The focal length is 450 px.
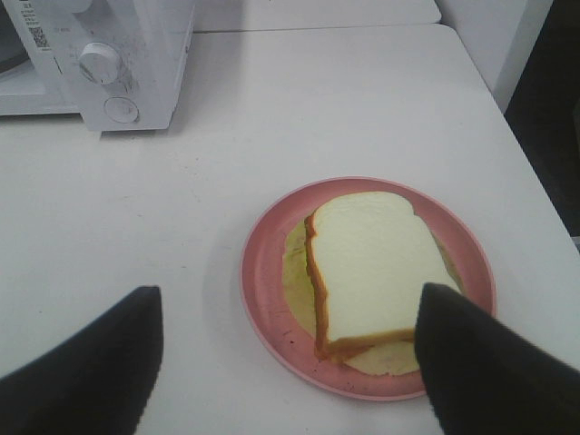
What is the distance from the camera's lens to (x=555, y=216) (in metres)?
0.453

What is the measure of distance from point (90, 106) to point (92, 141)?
0.181ft

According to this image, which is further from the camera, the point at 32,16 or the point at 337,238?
the point at 32,16

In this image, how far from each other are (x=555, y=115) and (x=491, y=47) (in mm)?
1202

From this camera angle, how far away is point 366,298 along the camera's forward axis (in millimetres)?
342

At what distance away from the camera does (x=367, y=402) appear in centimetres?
34.3

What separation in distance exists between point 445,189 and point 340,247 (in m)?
0.172

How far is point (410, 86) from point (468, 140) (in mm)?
117

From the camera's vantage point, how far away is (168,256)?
430 mm

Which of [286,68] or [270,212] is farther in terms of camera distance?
[286,68]

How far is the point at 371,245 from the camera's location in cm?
36.8

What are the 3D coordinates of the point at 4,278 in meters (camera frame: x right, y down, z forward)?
(-0.259, 0.055, 0.419)

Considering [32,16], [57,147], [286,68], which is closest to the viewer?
[32,16]

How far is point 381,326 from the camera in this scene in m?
0.330

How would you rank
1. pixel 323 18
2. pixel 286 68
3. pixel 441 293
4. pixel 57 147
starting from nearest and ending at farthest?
pixel 441 293 < pixel 57 147 < pixel 286 68 < pixel 323 18

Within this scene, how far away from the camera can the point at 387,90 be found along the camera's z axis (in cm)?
58.9

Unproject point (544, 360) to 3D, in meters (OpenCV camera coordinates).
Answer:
(0.045, 0.025, 0.082)

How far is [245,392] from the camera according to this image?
0.350 metres

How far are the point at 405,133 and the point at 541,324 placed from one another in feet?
0.829

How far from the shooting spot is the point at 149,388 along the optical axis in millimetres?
111

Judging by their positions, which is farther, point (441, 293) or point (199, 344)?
point (199, 344)

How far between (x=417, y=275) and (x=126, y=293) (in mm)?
250

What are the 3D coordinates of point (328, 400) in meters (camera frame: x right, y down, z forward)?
(0.028, 0.136, 0.346)
